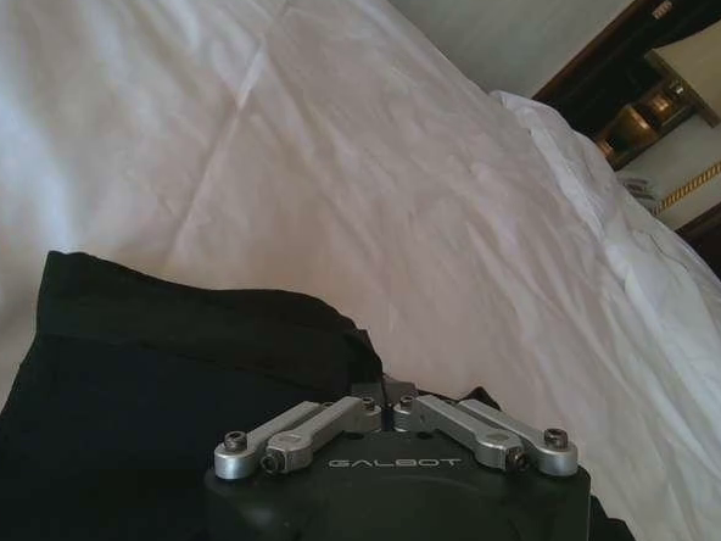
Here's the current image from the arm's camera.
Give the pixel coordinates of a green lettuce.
I can't tell, because I don't see any green lettuce.

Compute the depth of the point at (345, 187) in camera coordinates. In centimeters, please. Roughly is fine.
I'd say 49 cm.

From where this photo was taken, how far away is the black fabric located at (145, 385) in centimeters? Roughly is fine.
21 cm or so.

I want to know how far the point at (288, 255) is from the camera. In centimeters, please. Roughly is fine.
Roughly 35 cm.

